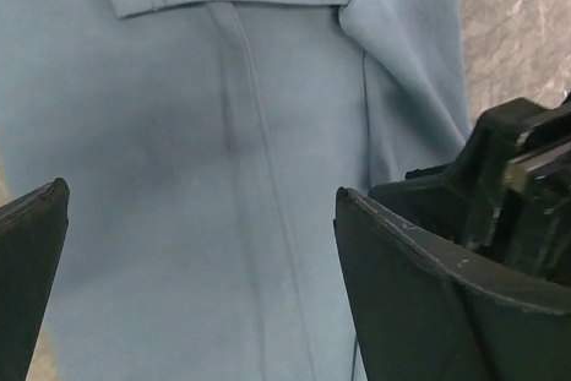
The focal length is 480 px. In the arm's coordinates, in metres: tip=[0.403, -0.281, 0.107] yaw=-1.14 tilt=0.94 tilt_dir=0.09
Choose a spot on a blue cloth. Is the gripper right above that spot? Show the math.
Blue cloth: pixel (211, 28)
Where the gripper would land: (130, 171)
Offset right in the picture ≈ 0.039 m
Offset up in the picture ≈ 0.071 m
Picture right, in the arm's axes = (cos(yaw), sin(yaw)) = (cos(-1.14), sin(-1.14)) = (0.418, -0.909)
Picture up, in the arm's axes = (-sin(yaw), cos(yaw)) = (0.909, 0.418)
Move = offset right * picture right + offset up * picture up = 0.039 * (0.418, -0.909) + 0.071 * (0.909, 0.418) = (0.081, -0.006) m
Target = tip + move = (0.403, -0.281) + (0.081, -0.006) = (0.484, -0.287) m
Length of the move = sqrt(0.081^2 + (-0.006)^2) = 0.081 m
Lined up (within 0.02 m)? 0.081 >= 0.02, so no
